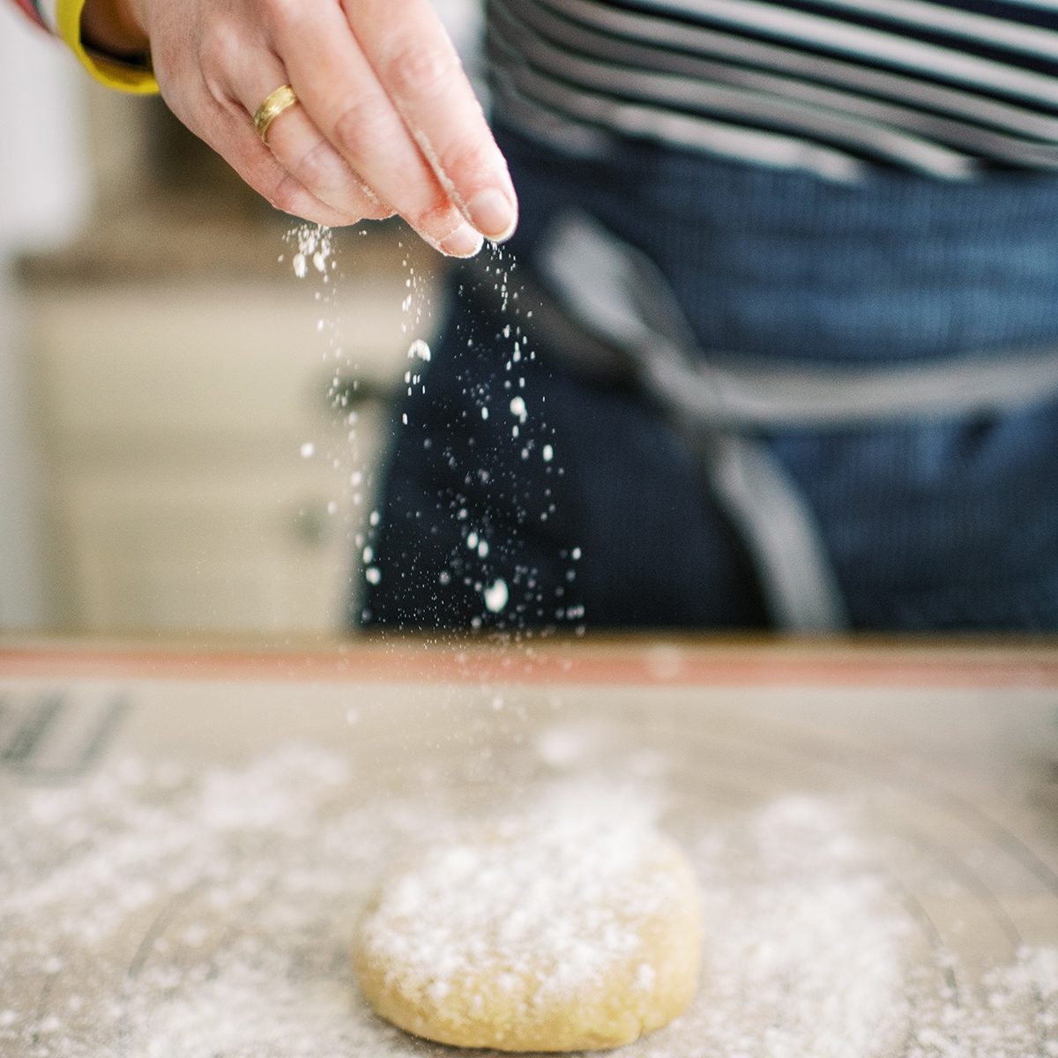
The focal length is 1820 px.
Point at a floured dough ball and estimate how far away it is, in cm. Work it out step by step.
Position in the image: (536, 937)
Opposite edges: (355, 959), (698, 915)
Size in pixels = √((698 - 355)² + (959 - 915)²) = 346 px
Actual size ≈ 9.5 cm
Distance from the camera = focal length × actual size / size in pixels = 1820 × 9.5 / 346 = 50.0 cm
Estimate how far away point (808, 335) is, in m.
0.685
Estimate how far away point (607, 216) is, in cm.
70.3
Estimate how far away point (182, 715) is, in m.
0.627
